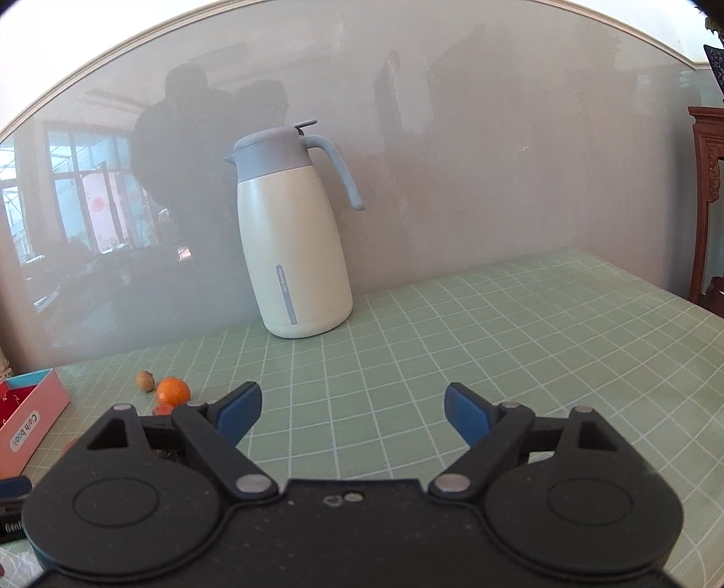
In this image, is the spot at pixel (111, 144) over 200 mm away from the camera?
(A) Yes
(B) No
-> A
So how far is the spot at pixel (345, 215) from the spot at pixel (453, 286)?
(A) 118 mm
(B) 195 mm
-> B
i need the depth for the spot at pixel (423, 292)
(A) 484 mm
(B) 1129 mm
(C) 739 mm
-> A
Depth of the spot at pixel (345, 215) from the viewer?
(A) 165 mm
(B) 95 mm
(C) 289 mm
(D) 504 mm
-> D
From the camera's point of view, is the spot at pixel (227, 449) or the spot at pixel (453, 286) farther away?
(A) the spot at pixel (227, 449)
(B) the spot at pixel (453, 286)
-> B
